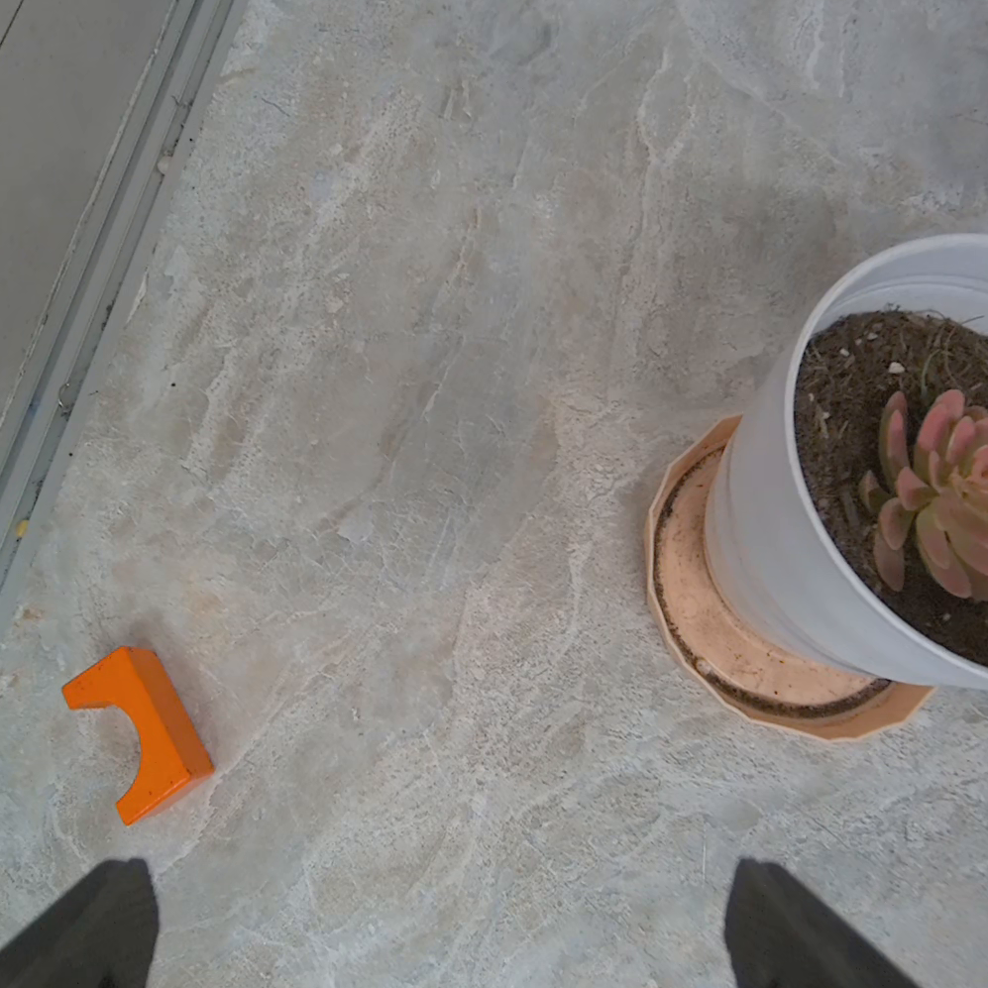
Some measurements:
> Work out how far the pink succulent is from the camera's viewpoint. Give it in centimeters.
20.6
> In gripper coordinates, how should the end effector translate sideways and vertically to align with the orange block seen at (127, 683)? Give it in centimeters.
12.6 to the left and 9.0 down
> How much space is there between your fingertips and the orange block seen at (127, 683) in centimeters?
21.2
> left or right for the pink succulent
right
